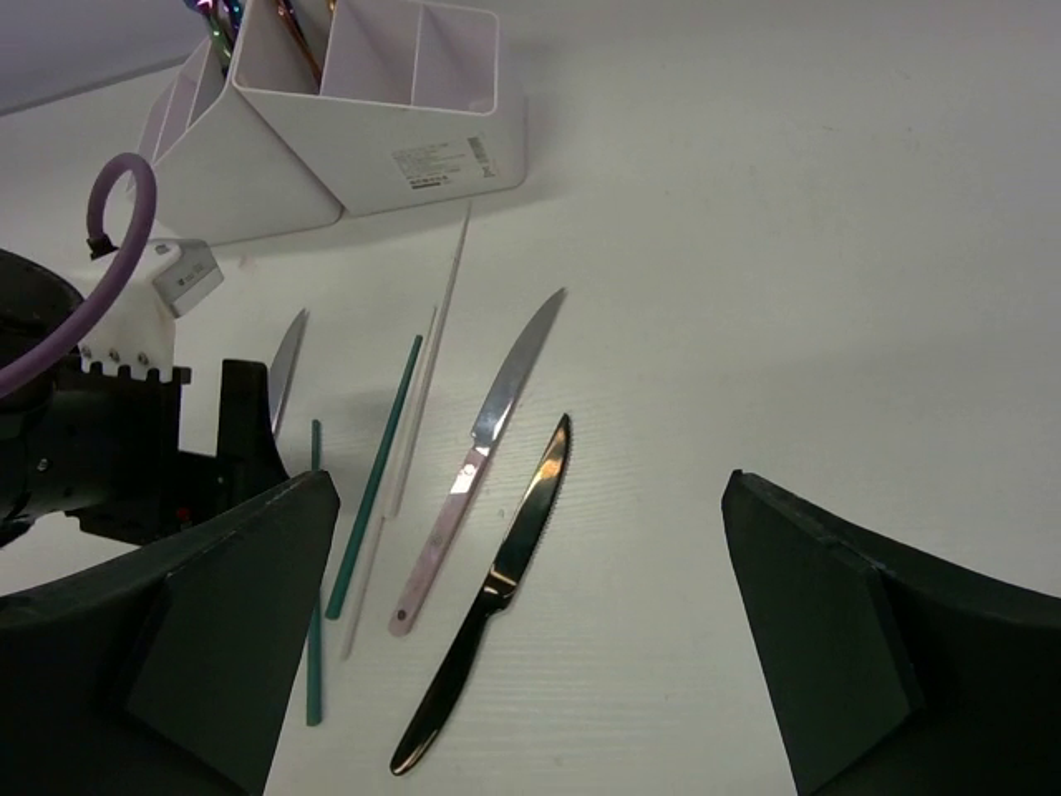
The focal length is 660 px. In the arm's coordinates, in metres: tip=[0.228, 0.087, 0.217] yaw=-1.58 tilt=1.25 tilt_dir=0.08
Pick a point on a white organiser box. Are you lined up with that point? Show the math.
White organiser box: pixel (418, 115)
Spot straight below the gripper: (642, 583)
Gap right in the picture ≈ -0.109 m
Gap up in the picture ≈ 0.273 m
Picture right, in the arm's axes = (cos(yaw), sin(yaw)) = (cos(-1.58), sin(-1.58)) = (-0.009, -1.000)
Picture up, in the arm's axes = (-sin(yaw), cos(yaw)) = (1.000, -0.009)
Move = gap right × picture right + gap up × picture up = -0.109 × (-0.009, -1.000) + 0.273 × (1.000, -0.009) = (0.274, 0.107) m
New position = tip + move = (0.228, 0.087) + (0.274, 0.107) = (0.502, 0.194) m
Length of the move = √(0.274² + 0.107²) = 0.294 m
Lined up (within 0.02 m)? 0.294 ≥ 0.02, so no
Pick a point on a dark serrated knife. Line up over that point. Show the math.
Dark serrated knife: pixel (536, 506)
Spot straight below the gripper: (642, 583)
Gap right in the picture ≈ -0.056 m
Gap up in the picture ≈ 0.043 m
Picture right, in the arm's axes = (cos(yaw), sin(yaw)) = (cos(-1.58), sin(-1.58)) = (-0.009, -1.000)
Picture up, in the arm's axes = (-sin(yaw), cos(yaw)) = (1.000, -0.009)
Move = gap right × picture right + gap up × picture up = -0.056 × (-0.009, -1.000) + 0.043 × (1.000, -0.009) = (0.044, 0.056) m
New position = tip + move = (0.228, 0.087) + (0.044, 0.056) = (0.272, 0.143) m
Length of the move = √(0.044² + 0.056²) = 0.071 m
Lined up to begin with (within 0.02 m)? 0.071 ≥ 0.02, so no
